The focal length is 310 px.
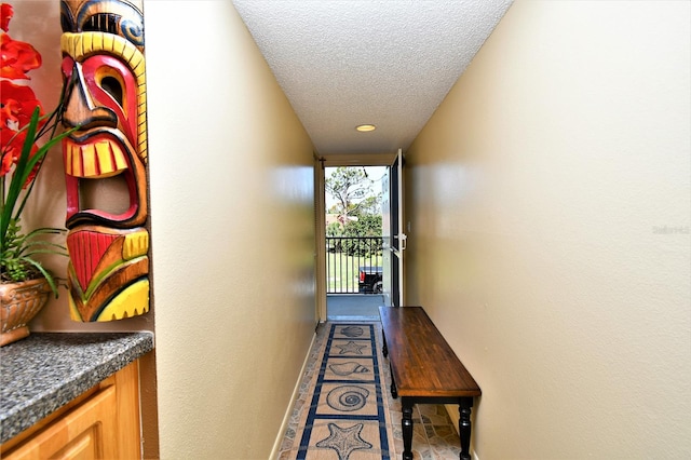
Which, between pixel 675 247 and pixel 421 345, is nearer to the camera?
pixel 675 247

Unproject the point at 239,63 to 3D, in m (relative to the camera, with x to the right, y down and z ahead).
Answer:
(-0.45, -0.71, 1.30)

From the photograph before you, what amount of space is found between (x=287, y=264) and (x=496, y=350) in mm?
1374

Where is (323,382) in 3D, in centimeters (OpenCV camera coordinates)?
(-19, 131, 263)

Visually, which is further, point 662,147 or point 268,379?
point 268,379

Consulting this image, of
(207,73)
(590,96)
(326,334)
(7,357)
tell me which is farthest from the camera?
(326,334)

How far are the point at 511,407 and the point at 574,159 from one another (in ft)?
3.38

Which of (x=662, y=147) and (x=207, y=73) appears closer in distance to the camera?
(x=662, y=147)

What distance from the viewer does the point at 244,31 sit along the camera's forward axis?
1356 mm

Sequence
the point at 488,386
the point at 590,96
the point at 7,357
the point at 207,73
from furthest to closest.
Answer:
1. the point at 488,386
2. the point at 207,73
3. the point at 590,96
4. the point at 7,357

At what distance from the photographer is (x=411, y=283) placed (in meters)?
3.79

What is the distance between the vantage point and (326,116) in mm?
2613

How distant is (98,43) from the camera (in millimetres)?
655

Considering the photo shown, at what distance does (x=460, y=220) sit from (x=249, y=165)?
4.24 feet

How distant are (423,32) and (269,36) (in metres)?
0.73

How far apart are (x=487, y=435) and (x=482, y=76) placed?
71.7 inches

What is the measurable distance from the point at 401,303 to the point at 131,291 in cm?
336

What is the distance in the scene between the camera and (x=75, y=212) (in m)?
0.68

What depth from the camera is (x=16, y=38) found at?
2.27 ft

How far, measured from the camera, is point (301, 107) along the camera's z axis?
7.86 feet

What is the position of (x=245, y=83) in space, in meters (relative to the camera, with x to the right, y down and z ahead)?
(-0.45, -0.66, 1.37)

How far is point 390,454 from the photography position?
1819mm

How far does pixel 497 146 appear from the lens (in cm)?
140
